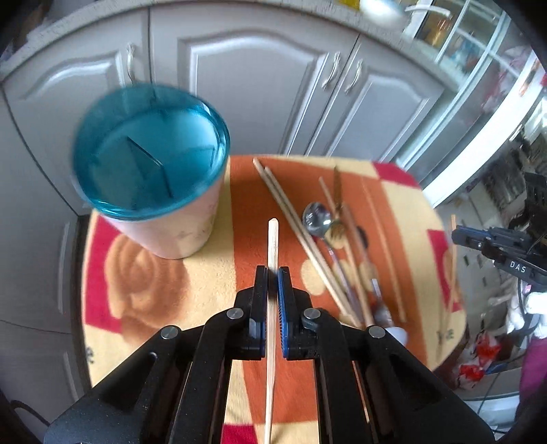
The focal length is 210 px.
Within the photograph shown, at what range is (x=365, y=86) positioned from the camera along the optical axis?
1.468 feet

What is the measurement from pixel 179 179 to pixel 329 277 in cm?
18.9

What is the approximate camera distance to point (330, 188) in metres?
0.302

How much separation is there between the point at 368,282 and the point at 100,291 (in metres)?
0.321

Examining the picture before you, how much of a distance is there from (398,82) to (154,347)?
724mm

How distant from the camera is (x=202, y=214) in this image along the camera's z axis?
14.9 centimetres

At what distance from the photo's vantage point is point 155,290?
187 mm

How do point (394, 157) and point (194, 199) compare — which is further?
point (394, 157)

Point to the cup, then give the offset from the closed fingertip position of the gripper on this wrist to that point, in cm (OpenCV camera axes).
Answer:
(150, 164), offset (-10.9, -8.9, 3.3)

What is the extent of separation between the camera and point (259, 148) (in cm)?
60.2

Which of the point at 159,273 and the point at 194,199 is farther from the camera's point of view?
the point at 159,273

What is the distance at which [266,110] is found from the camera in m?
0.481

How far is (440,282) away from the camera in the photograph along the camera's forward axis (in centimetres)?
26.9

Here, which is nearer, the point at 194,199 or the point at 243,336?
the point at 243,336

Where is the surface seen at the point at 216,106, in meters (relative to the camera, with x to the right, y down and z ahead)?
(-0.128, -0.278, 0.436)

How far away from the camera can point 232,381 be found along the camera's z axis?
0.525ft

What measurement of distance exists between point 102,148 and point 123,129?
27mm

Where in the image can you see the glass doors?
(485, 102)

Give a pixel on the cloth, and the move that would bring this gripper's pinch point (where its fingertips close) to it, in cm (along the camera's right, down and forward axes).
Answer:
(164, 293), offset (-10.9, 3.7, 5.8)

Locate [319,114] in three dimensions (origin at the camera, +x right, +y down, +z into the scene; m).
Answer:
(0.137, -0.306, 0.527)
